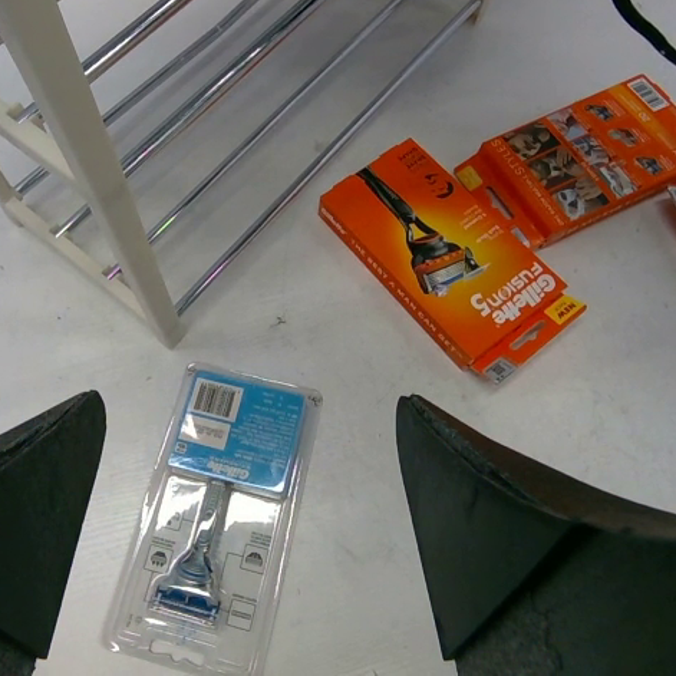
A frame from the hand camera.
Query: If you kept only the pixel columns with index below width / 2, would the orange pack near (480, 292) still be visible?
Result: No
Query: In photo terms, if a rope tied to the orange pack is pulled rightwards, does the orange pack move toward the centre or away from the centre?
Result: Away from the centre
